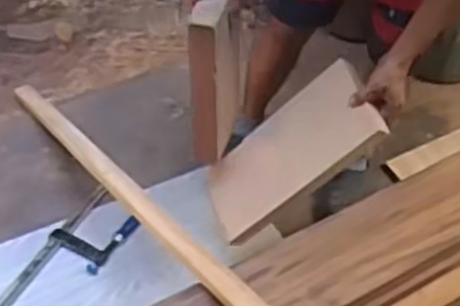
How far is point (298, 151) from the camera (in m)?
1.558
